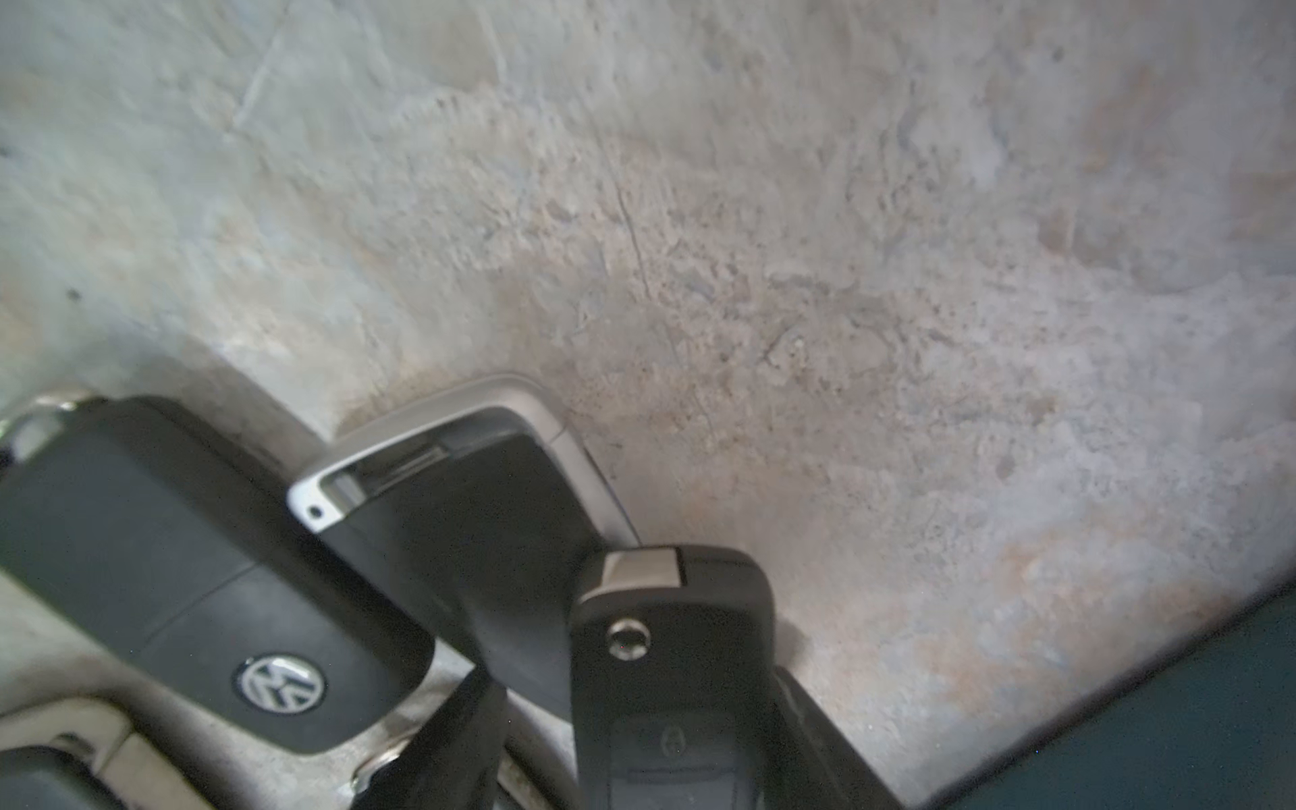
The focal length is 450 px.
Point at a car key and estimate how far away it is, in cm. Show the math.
Pixel: (672, 614)
Endpoints: (572, 678), (771, 678)
Size in pixels = 771 - 572 = 199 px
Real size ≈ 3.1 cm
Depth = focal length × real size / size in pixels = 450 × 3.1 / 199 = 7.0 cm
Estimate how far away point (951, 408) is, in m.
0.093
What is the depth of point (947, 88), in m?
0.071
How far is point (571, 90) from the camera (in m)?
0.064
